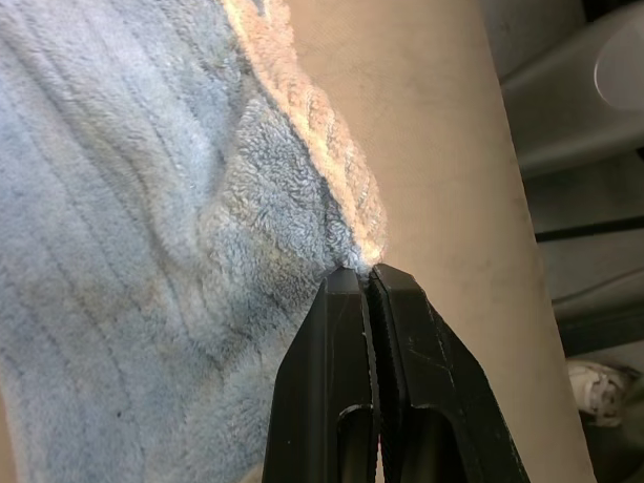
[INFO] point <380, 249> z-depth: 3.9 inches.
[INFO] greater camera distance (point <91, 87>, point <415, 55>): Point <415, 55>.
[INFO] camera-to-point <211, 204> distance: 4.2 inches.
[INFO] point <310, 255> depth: 3.9 inches.
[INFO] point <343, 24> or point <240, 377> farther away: Point <343, 24>.
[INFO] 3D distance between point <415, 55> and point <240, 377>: 4.4 inches.
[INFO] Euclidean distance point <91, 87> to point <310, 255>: 3.0 inches.
